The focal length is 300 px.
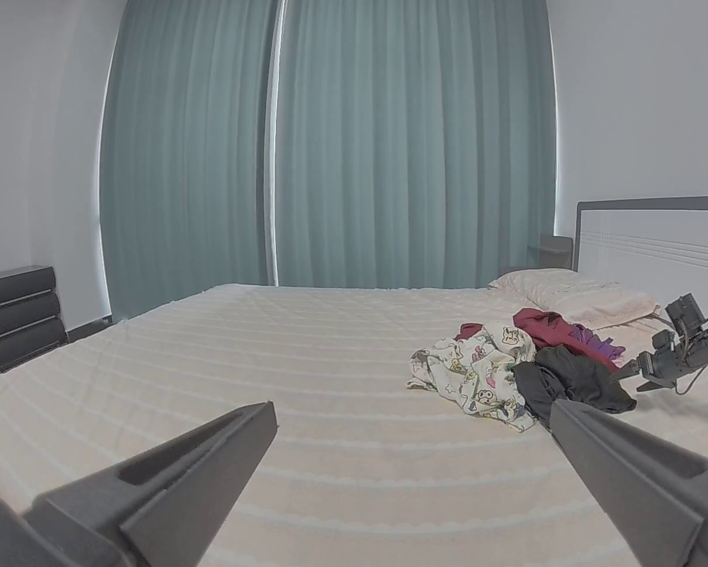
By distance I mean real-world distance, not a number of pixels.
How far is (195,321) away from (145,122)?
1791mm

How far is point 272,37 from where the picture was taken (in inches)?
64.20

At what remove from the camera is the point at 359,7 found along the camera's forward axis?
1510 millimetres

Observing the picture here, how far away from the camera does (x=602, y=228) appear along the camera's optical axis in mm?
1084

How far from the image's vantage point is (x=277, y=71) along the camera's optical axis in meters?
1.67

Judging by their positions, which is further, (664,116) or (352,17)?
(352,17)

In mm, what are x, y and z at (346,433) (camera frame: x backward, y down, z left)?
(-518, 265, 20)

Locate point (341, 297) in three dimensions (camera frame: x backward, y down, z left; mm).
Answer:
(-1422, 64, 60)

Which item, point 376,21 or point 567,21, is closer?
point 567,21

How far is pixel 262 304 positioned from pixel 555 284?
1.24 m

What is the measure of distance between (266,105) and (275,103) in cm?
6.0

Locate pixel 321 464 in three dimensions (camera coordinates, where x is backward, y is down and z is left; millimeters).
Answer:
(-448, 283, 58)

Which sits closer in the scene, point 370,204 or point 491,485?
point 491,485

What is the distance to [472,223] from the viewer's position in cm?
171.0

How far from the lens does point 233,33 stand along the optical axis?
1660mm

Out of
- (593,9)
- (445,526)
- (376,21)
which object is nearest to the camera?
(445,526)

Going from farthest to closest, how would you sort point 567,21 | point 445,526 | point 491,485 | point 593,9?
point 567,21, point 593,9, point 491,485, point 445,526

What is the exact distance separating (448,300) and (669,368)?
96.4cm

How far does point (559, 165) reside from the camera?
1497 mm

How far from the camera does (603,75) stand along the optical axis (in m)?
0.92

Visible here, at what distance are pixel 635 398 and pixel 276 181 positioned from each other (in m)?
1.96

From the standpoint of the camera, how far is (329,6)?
1.53 metres

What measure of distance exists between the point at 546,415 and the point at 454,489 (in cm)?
22.9
